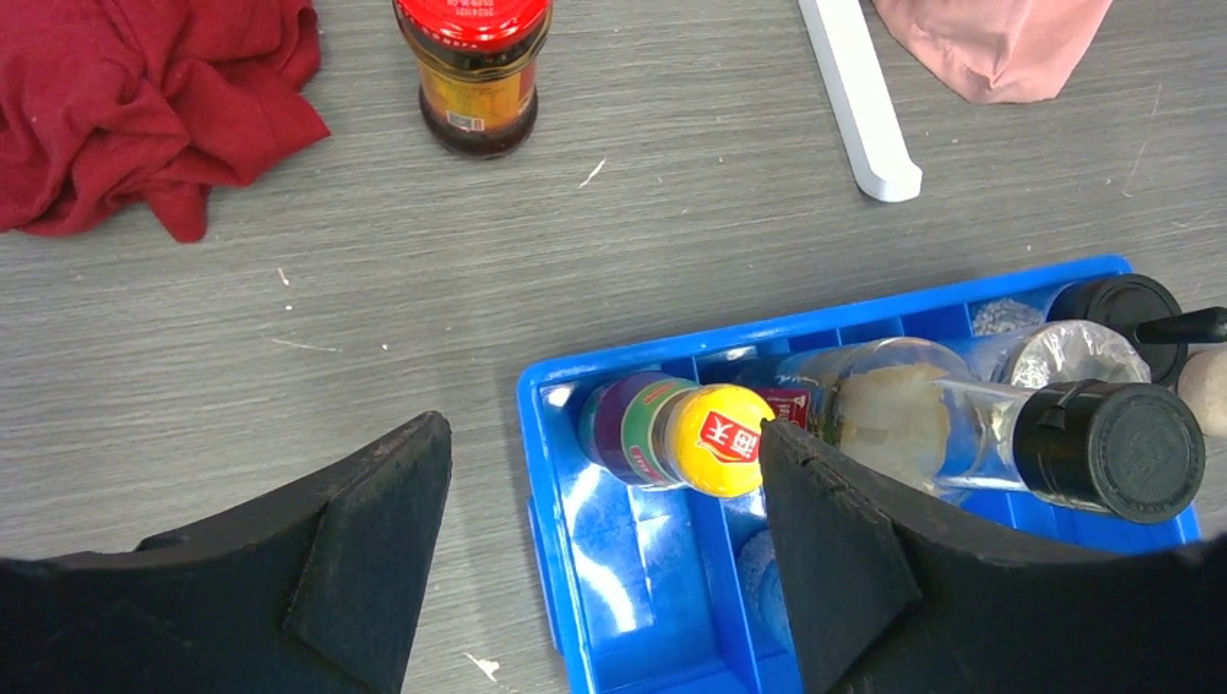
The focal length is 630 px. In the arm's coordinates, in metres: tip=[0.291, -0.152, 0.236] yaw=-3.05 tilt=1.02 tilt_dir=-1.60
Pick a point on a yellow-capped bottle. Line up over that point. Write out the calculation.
Yellow-capped bottle: pixel (670, 430)
Spot straight below the gripper: (548, 429)
Gap right in the image ≈ 0.028 m
Gap up in the image ≈ -0.002 m
Image right, in the arm's axes = (cos(yaw), sin(yaw)) = (cos(-3.05), sin(-3.05)) = (-0.996, -0.091)
Image up, in the arm's axes = (-sin(yaw), cos(yaw)) = (0.091, -0.996)
Move = gap right * image right + gap up * image up = 0.028 * (-0.996, -0.091) + (-0.002) * (0.091, -0.996) = (-0.028, -0.001) m
New position = tip + move = (0.291, -0.152) + (-0.028, -0.001) = (0.263, -0.153) m
Distance to move = sqrt((-0.028)^2 + (-0.001)^2) = 0.028 m
Already lined up (within 0.02 m)? 0.028 >= 0.02, so no
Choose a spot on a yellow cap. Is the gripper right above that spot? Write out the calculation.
Yellow cap: pixel (714, 433)
Spot straight below the gripper: (548, 429)
Gap right in the image ≈ 0.037 m
Gap up in the image ≈ -0.002 m
Image right, in the arm's axes = (cos(yaw), sin(yaw)) = (cos(-3.05), sin(-3.05)) = (-0.996, -0.091)
Image up, in the arm's axes = (-sin(yaw), cos(yaw)) = (0.091, -0.996)
Move = gap right * image right + gap up * image up = 0.037 * (-0.996, -0.091) + (-0.002) * (0.091, -0.996) = (-0.037, -0.001) m
New position = tip + move = (0.291, -0.152) + (-0.037, -0.001) = (0.254, -0.153) m
Distance to move = sqrt((-0.037)^2 + (-0.001)^2) = 0.037 m
Lined up (within 0.02 m)? 0.037 >= 0.02, so no
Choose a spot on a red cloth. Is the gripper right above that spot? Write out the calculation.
Red cloth: pixel (155, 112)
Spot straight below the gripper: (548, 429)
Gap right in the image ≈ -0.177 m
Gap up in the image ≈ 0.140 m
Image right, in the arm's axes = (cos(yaw), sin(yaw)) = (cos(-3.05), sin(-3.05)) = (-0.996, -0.091)
Image up, in the arm's axes = (-sin(yaw), cos(yaw)) = (0.091, -0.996)
Move = gap right * image right + gap up * image up = -0.177 * (-0.996, -0.091) + 0.140 * (0.091, -0.996) = (0.189, -0.123) m
New position = tip + move = (0.291, -0.152) + (0.189, -0.123) = (0.480, -0.275) m
Distance to move = sqrt(0.189^2 + (-0.123)^2) = 0.225 m
Lined up (within 0.02 m)? 0.225 >= 0.02, so no
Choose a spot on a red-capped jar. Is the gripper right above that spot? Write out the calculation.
Red-capped jar: pixel (475, 39)
Spot straight below the gripper: (548, 429)
Gap right in the image ≈ -0.036 m
Gap up in the image ≈ 0.149 m
Image right, in the arm's axes = (cos(yaw), sin(yaw)) = (cos(-3.05), sin(-3.05)) = (-0.996, -0.091)
Image up, in the arm's axes = (-sin(yaw), cos(yaw)) = (0.091, -0.996)
Move = gap right * image right + gap up * image up = -0.036 * (-0.996, -0.091) + 0.149 * (0.091, -0.996) = (0.049, -0.145) m
New position = tip + move = (0.291, -0.152) + (0.049, -0.145) = (0.340, -0.297) m
Distance to move = sqrt(0.049^2 + (-0.145)^2) = 0.153 m
Lined up (within 0.02 m)? 0.153 >= 0.02, so no
